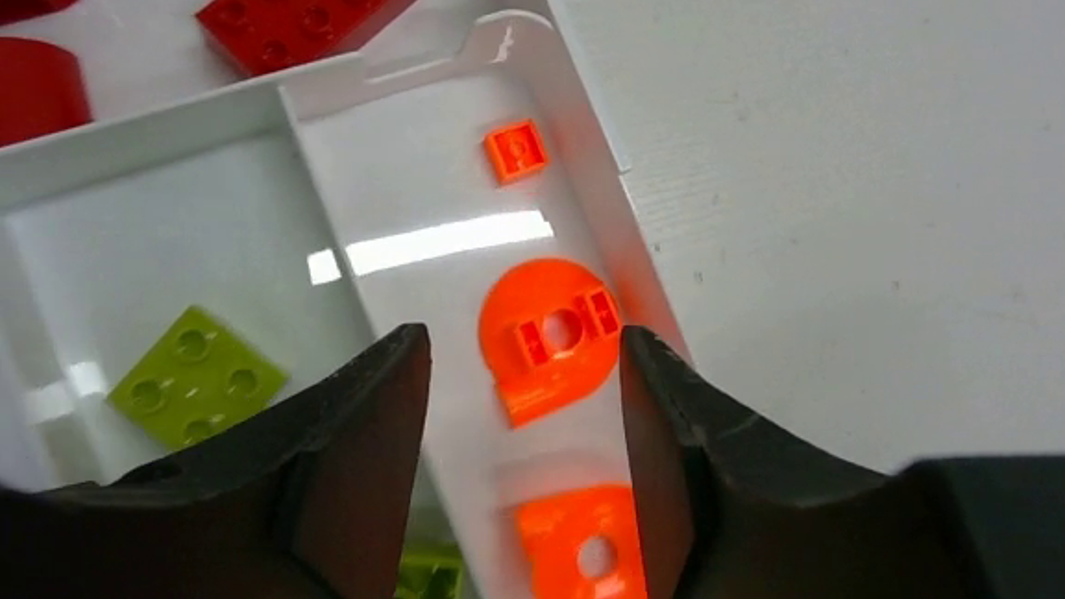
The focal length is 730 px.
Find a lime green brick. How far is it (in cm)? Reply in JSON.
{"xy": [198, 381], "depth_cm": 18.3}
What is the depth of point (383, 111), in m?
0.227
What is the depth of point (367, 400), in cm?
10.2
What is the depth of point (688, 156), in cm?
26.3
